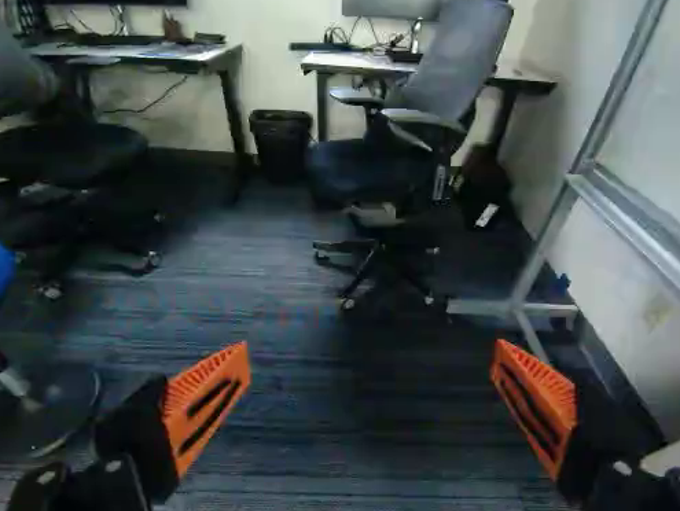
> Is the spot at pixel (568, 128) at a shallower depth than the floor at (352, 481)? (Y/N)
N
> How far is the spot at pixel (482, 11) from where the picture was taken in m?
0.984 m
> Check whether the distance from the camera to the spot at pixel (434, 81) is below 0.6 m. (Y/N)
N
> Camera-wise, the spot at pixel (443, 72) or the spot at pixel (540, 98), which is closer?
The spot at pixel (443, 72)
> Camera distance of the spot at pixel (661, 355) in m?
0.901 m
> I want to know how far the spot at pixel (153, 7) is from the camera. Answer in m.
1.936 m
